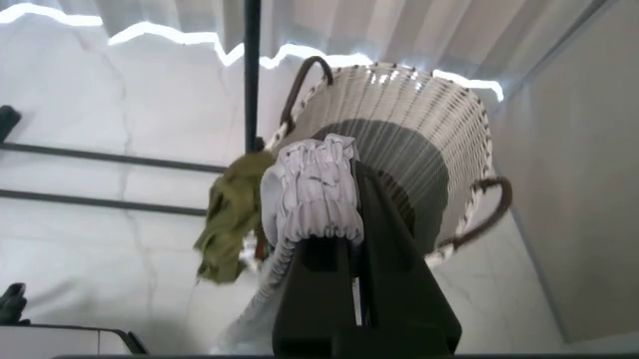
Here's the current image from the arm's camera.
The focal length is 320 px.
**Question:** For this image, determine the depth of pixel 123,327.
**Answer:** Its depth is about 71.1cm.

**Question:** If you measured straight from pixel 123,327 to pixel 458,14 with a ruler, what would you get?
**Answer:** I get 134.7cm.

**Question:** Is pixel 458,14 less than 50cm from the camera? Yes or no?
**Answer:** No

